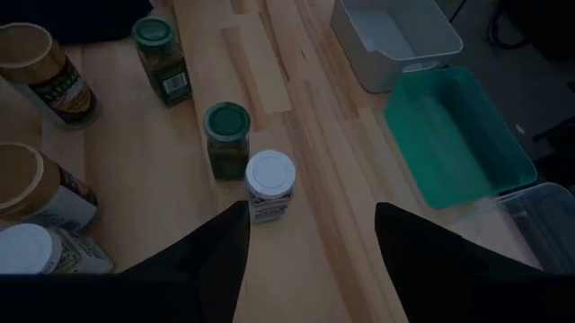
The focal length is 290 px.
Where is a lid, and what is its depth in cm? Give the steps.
Pixel: (270, 170)
Edge pixels: (246, 174), (295, 174)
Size in the image = 295 - 246 = 49 px
True size ≈ 4.3 cm
Depth = focal length · true size / size in the image = 290 · 4.3 / 49 = 25.4 cm
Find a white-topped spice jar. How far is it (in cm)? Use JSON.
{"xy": [40, 250], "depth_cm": 21.0}
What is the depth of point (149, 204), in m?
0.340
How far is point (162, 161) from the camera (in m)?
0.365
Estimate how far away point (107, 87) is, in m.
0.398
